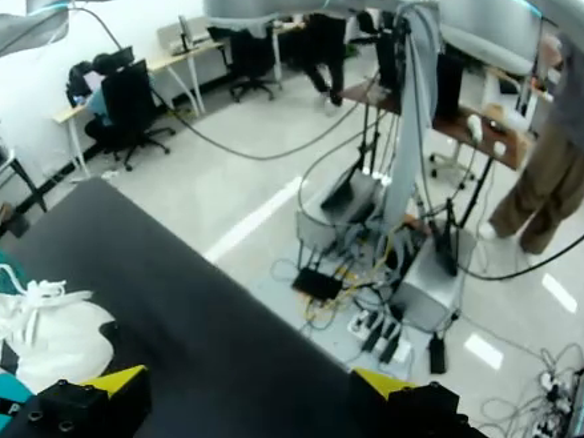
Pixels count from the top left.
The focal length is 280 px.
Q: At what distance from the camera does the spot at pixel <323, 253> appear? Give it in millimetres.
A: It's about 1268 millimetres away.
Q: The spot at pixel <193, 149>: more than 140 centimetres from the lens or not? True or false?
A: True.
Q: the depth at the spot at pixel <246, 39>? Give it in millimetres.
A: Its depth is about 2430 millimetres.
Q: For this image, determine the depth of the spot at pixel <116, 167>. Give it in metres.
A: I'd estimate 2.369 metres.
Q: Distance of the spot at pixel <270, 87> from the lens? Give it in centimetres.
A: Its depth is about 338.4 centimetres.
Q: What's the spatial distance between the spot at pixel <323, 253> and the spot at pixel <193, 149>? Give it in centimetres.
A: Straight line: 170.2 centimetres.
